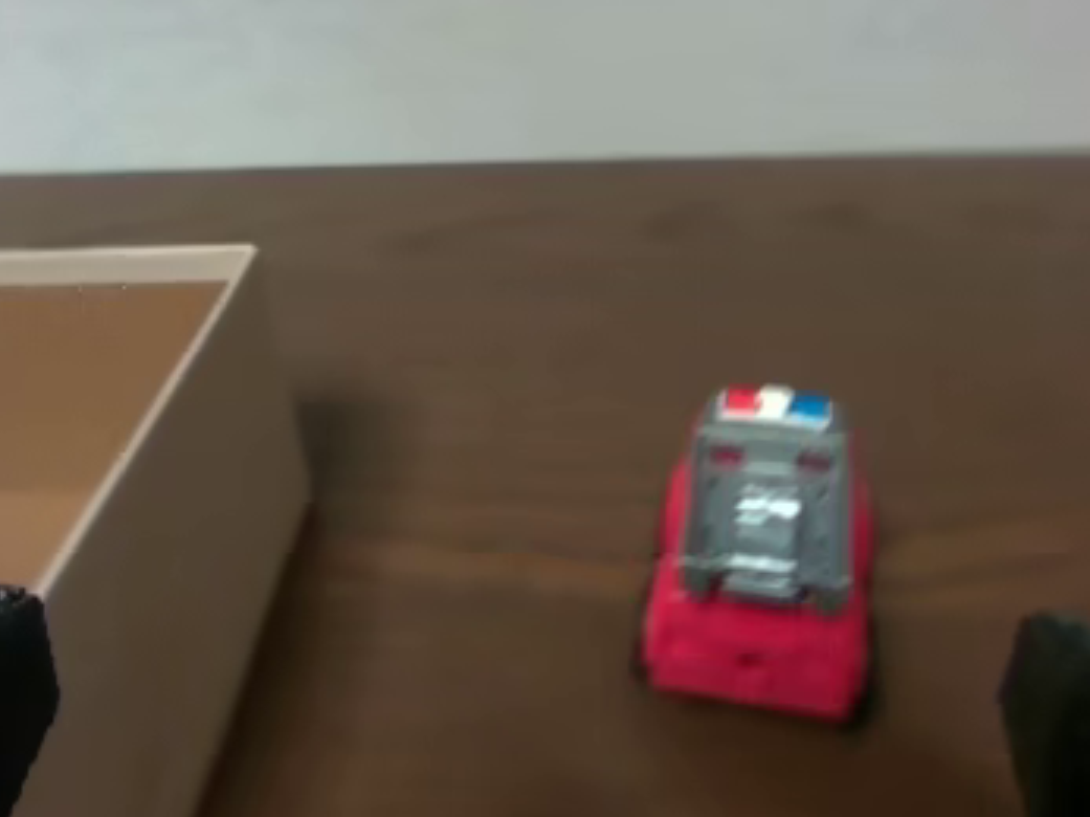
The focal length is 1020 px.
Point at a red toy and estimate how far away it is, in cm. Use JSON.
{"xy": [755, 633], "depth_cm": 24.2}
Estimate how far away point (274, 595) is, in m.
0.328
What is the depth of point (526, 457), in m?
0.379
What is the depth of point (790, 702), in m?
0.259
